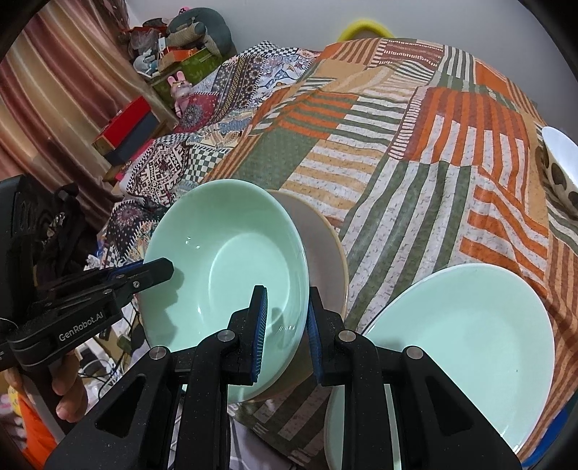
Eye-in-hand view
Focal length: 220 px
Q: Checking: how far is the spot at [286, 136] from my camera right now? [meters] Format: JSON
A: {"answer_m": 0.265}
Q: Checking: how far is the spot at [230, 251] from my camera right now? [meters] Format: JSON
A: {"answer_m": 0.174}
Q: Checking: how far is the spot at [433, 232] from my camera right now? [meters] Format: JSON
A: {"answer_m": 0.143}
Q: Checking: how far is the spot at [227, 115] from my camera right now? [meters] Format: JSON
A: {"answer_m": 0.640}
Q: Checking: how far is the spot at [261, 273] from my camera right now? [meters] Format: JSON
A: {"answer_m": 0.159}
Q: Checking: how far is the spot at [223, 182] from my camera right now? [meters] Format: JSON
A: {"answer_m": 0.139}
Q: Can you tell how far the spot at [120, 115] is from the camera? [meters] Format: JSON
A: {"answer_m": 0.613}
